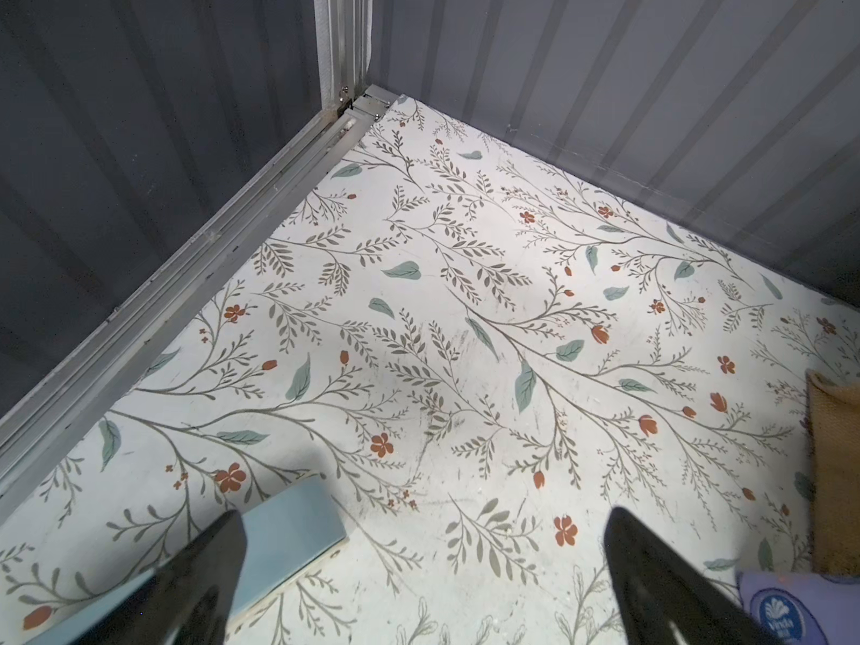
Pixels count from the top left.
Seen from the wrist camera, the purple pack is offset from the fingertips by 21.2 centimeters to the right.
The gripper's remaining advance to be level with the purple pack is 4.5 centimeters.
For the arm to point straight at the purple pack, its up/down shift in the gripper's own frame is 13.0 centimeters down.
